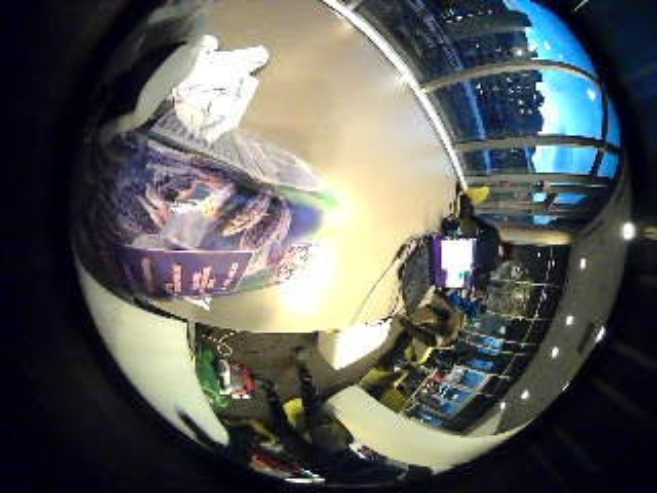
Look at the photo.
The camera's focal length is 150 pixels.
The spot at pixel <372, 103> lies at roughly 16.6 inches from the camera.
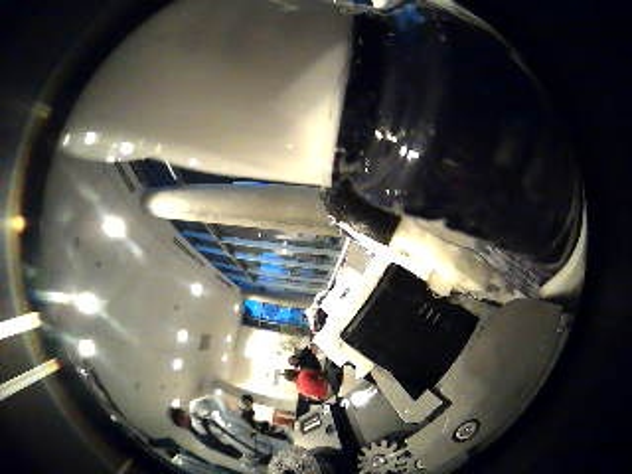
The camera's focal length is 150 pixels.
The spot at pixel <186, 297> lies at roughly 121.3 inches from the camera.
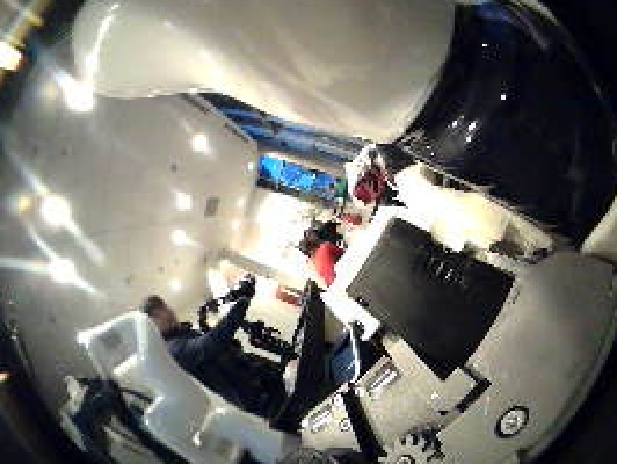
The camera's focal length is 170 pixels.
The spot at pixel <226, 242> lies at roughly 227.4 inches from the camera.
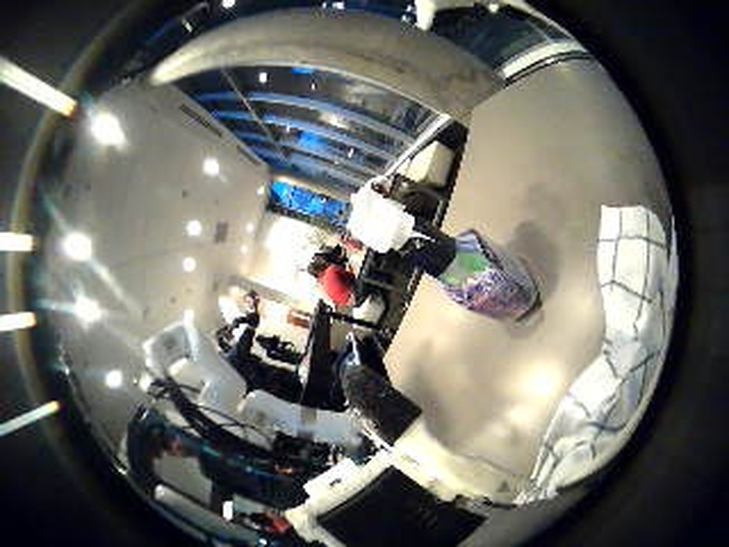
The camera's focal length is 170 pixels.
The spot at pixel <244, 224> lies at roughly 193.1 inches from the camera.
